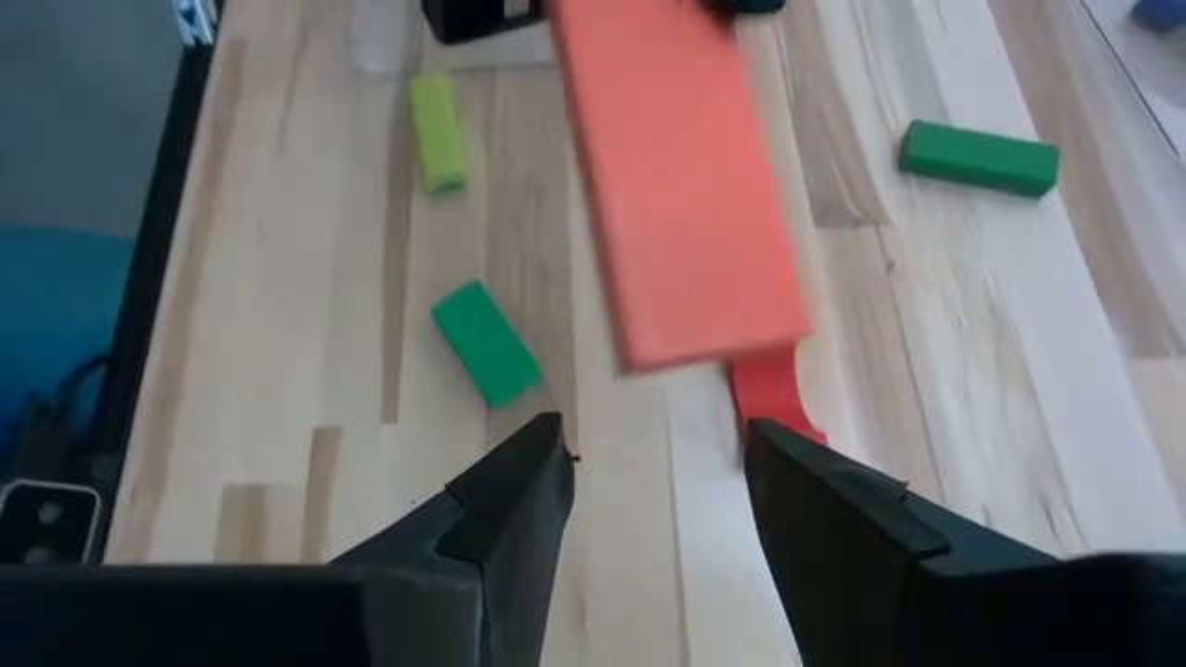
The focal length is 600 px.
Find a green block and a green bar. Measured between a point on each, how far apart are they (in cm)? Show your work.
Green block: at (949, 154), depth ≈ 31.2 cm
Green bar: at (434, 110), depth ≈ 34.7 cm
Gap in the image plane ≈ 28.2 cm
Depth gap = 34.7 - 31.2 = 3.5 cm
Distance = √(gap in the image plane² + depth gap²) = √(28.2² + 3.5²) = 28.4 cm
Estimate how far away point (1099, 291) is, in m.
0.295
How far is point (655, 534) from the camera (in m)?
0.271
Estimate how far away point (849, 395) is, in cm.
28.7
